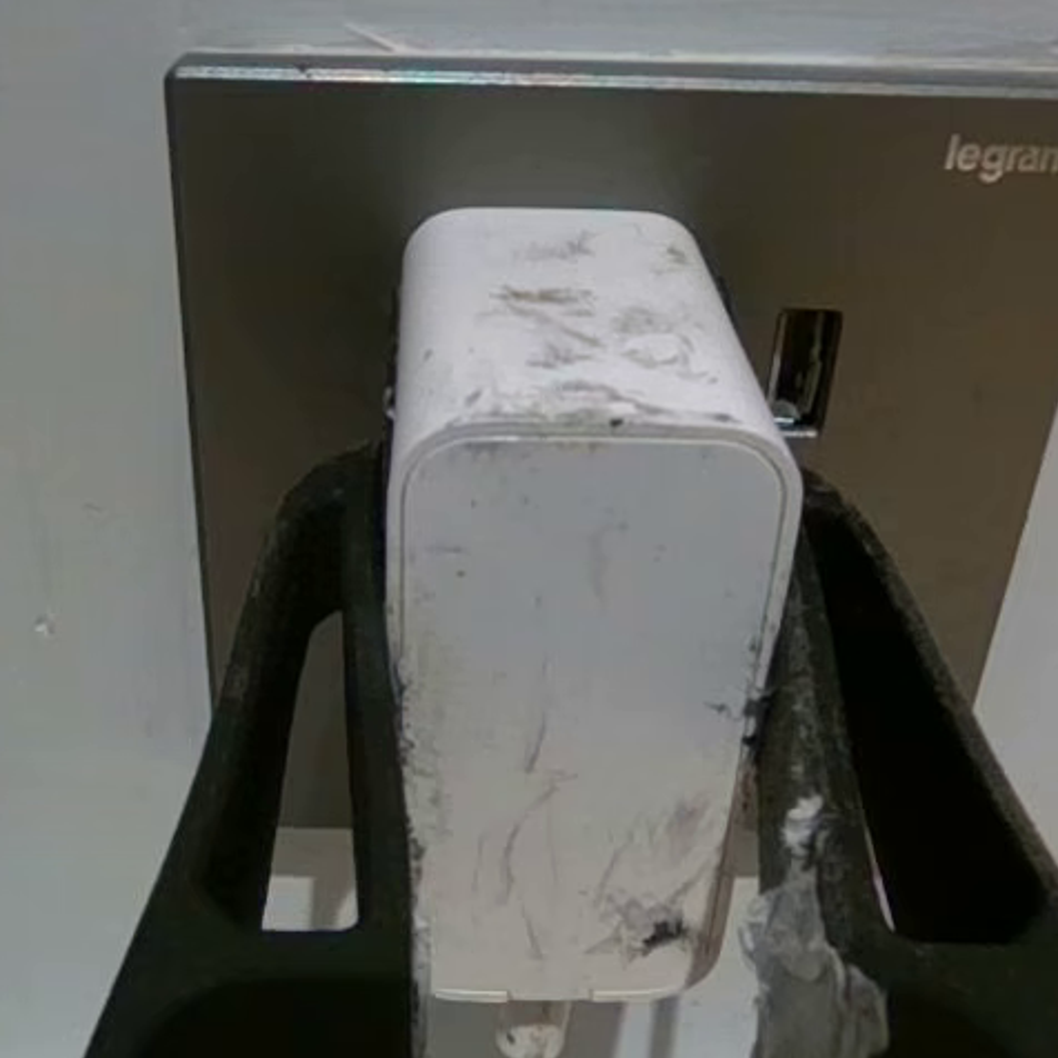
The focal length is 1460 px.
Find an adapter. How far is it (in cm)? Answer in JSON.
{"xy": [594, 632], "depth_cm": 11.1}
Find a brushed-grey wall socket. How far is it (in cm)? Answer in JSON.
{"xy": [303, 252], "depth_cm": 14.2}
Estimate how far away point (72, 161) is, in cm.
14.8
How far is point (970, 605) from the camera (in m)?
0.16
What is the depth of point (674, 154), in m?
0.14
